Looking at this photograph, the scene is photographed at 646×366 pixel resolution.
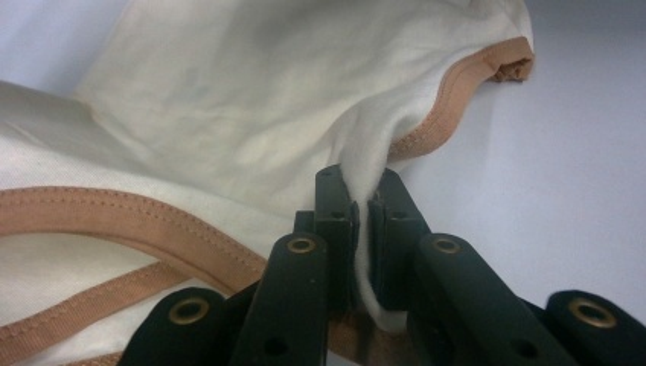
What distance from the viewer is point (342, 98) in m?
0.163

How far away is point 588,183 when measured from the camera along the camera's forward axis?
0.130 meters

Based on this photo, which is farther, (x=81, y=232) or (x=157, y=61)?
(x=157, y=61)

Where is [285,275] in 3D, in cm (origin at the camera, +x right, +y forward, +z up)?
(-0.7, 6.3, -1.7)

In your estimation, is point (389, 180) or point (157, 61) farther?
point (157, 61)

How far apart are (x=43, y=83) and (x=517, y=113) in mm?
278

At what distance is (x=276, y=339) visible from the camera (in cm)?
4.9

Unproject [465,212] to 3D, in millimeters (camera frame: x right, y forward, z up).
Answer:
(57, 133, -12)

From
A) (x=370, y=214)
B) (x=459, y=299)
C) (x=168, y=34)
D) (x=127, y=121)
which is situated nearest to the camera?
(x=459, y=299)

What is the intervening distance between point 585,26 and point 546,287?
0.130 meters

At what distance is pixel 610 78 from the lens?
0.147m

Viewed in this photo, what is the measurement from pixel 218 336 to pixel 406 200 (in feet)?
0.178

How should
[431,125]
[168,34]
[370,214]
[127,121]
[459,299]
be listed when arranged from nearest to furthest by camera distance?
1. [459,299]
2. [370,214]
3. [431,125]
4. [127,121]
5. [168,34]

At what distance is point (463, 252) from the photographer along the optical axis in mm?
69

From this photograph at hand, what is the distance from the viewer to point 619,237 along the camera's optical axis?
12.0cm

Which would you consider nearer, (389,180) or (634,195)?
(389,180)

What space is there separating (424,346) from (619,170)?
12.0 centimetres

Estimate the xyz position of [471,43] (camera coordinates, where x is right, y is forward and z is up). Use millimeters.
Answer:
(70, 156, 66)

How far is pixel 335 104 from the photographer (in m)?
0.162

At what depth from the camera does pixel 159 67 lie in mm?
197

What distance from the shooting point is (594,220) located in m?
0.124

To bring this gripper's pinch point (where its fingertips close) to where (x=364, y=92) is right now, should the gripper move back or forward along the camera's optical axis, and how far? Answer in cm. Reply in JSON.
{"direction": "forward", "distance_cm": 4.8}

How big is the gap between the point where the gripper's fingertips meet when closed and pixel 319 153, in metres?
0.040

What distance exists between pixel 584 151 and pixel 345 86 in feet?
0.353

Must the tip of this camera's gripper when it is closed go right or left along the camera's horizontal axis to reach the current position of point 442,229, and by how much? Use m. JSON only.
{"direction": "right", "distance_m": 0.038}

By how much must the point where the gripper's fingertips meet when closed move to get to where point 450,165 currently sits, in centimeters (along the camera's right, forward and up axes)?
(4.5, 2.9, 1.5)

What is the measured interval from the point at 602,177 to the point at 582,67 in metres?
0.056
